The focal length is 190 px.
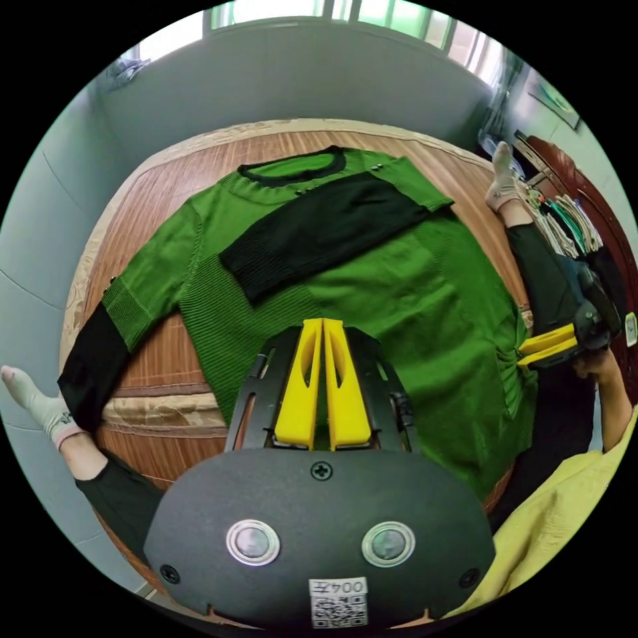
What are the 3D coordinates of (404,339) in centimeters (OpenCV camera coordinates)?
(10.5, 2.0, 22.4)

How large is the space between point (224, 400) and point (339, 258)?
0.232 meters

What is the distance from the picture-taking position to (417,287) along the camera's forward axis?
0.250 meters

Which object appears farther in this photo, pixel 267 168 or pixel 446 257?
pixel 267 168

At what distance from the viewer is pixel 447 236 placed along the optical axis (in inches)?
11.47

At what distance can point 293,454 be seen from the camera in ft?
0.159

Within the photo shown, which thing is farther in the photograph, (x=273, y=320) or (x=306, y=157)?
(x=306, y=157)

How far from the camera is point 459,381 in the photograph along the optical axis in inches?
8.04

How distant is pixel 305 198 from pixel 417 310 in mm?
258

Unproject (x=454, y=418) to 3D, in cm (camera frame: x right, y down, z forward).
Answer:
(17.7, 12.6, 19.3)

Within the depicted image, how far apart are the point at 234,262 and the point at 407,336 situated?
0.255 m

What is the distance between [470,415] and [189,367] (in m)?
0.389

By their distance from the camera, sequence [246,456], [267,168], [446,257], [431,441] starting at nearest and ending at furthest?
[246,456], [431,441], [446,257], [267,168]

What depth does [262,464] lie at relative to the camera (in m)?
0.045

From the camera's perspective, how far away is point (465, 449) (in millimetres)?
184

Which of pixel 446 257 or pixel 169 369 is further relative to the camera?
pixel 446 257

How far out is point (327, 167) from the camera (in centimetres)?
32.5

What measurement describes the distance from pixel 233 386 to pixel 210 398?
0.042 metres

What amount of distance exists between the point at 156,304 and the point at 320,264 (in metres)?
0.252

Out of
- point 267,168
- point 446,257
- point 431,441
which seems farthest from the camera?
point 267,168

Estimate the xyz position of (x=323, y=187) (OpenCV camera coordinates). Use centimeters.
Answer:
(0.4, -25.1, 29.3)

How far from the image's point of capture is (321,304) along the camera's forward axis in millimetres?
233

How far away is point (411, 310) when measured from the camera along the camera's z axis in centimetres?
23.8
